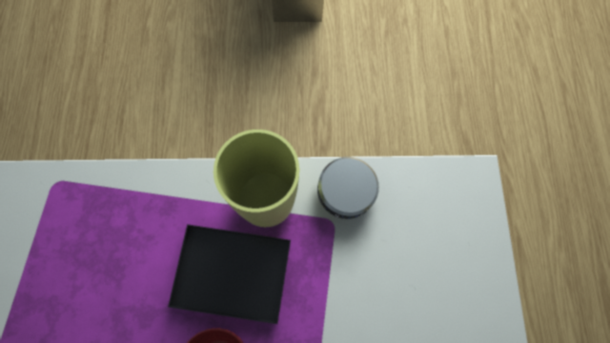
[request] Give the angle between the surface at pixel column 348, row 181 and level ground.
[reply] 0°
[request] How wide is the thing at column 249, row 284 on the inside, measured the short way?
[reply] 10.7 centimetres
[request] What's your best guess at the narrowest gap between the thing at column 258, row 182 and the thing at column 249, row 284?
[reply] 1.3 centimetres
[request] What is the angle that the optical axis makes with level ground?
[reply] 74°
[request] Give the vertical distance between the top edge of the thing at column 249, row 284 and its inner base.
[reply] 1.4 centimetres
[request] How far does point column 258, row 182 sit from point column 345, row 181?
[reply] 12.6 centimetres
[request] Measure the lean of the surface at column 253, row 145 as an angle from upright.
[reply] 1°
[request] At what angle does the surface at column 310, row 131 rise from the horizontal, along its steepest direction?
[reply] 0°
